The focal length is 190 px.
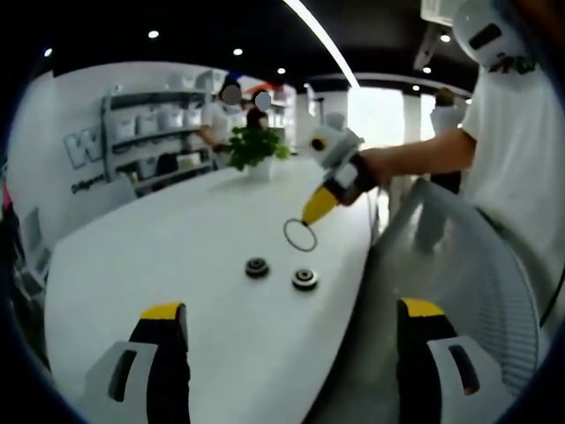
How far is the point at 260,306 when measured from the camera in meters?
0.262

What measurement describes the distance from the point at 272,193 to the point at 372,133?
15.841 feet

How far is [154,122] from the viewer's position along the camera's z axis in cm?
154.8

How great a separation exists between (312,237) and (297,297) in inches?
7.43

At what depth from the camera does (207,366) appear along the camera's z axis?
0.531 feet

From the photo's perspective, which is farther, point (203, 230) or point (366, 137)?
point (366, 137)

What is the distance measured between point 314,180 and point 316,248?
2.015 ft

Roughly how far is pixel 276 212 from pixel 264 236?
0.148m

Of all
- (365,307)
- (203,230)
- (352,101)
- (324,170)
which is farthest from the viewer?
(352,101)

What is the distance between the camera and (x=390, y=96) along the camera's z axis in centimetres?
375.9

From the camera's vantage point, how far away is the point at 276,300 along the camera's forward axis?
27.2cm

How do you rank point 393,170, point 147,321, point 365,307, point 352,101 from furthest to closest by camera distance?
point 352,101 → point 393,170 → point 365,307 → point 147,321

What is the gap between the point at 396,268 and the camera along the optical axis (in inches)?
9.91

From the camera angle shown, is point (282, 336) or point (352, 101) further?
point (352, 101)

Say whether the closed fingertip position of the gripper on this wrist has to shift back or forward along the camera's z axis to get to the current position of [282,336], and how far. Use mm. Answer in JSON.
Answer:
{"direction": "forward", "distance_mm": 96}

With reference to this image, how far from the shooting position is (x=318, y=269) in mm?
337

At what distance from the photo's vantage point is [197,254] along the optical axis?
0.384m

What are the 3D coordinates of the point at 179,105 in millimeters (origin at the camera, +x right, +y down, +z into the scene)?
(-1648, -1692, 2141)

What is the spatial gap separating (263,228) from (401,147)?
14.82 inches

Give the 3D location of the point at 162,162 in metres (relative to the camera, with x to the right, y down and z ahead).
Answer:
(-1.521, -0.666, 1.850)

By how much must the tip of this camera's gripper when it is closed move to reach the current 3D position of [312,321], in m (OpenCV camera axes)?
(0.031, 0.088, 0.119)

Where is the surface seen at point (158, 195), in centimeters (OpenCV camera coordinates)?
(-73.4, -12.1, 87.9)

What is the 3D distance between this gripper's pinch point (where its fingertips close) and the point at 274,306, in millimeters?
166

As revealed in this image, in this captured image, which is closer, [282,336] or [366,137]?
[282,336]

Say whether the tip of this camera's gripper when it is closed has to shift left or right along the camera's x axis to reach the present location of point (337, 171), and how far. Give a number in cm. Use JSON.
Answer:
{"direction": "right", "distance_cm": 6.2}

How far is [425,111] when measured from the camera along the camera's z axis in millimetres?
3438

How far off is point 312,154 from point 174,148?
292.8 cm
